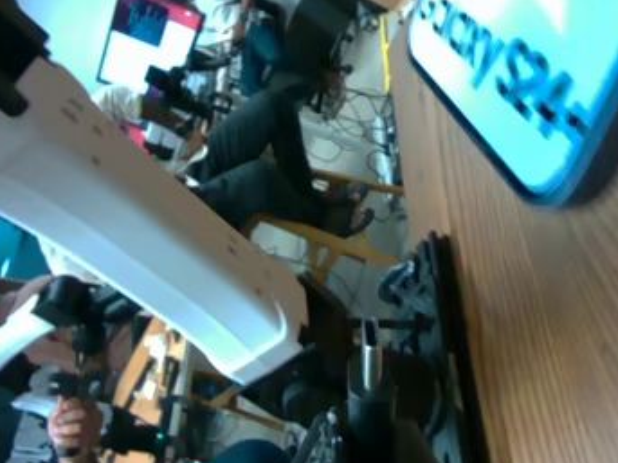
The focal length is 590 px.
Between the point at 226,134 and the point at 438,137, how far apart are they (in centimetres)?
145.7

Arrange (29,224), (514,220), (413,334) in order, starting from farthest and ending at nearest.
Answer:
1. (413,334)
2. (514,220)
3. (29,224)

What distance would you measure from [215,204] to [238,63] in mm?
1599

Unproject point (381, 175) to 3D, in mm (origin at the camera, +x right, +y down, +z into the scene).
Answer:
(332, -253, 2633)

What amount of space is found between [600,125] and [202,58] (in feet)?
7.81

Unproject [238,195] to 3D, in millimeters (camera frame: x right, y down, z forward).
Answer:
(-204, -108, 1804)

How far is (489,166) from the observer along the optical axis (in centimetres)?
48.3

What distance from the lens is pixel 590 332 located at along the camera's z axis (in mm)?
330

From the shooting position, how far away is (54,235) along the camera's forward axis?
28.6cm

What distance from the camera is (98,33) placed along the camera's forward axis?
11.040ft

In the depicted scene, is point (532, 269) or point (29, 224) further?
point (532, 269)

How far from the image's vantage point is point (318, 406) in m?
0.35

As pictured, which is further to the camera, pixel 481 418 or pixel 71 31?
pixel 71 31

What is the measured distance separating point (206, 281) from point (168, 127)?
77.95 inches

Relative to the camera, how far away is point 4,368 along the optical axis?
3.471 ft

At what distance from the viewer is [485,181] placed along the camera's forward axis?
1.574 feet

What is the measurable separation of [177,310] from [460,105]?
0.33 metres

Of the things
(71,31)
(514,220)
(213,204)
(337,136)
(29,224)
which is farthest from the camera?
(71,31)

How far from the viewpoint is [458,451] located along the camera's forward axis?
37.6 centimetres

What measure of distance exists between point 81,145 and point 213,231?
8.2 centimetres

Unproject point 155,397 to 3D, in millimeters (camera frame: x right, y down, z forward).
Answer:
(-392, 432, 1585)

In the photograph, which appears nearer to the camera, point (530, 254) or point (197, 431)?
point (530, 254)

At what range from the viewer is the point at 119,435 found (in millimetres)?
1367
